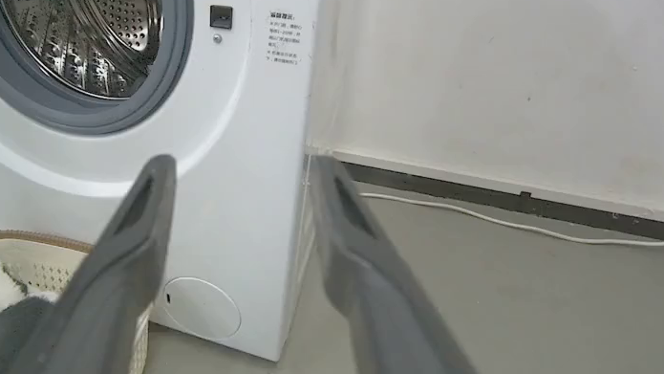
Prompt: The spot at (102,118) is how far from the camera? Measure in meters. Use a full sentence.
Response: From where the picture was taken, the spot at (102,118) is about 0.510 m away.

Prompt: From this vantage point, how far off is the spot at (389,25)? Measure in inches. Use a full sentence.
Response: The camera sees the spot at (389,25) at a depth of 36.0 in.

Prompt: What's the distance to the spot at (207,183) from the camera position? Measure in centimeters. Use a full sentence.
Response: In camera coordinates, the spot at (207,183) has a depth of 51.1 cm.

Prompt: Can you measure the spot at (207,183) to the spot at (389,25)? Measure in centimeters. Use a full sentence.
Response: The distance from the spot at (207,183) to the spot at (389,25) is 56.1 cm.

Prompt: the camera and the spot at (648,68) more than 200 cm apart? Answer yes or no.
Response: No.

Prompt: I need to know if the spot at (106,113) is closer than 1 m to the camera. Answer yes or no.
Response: Yes.

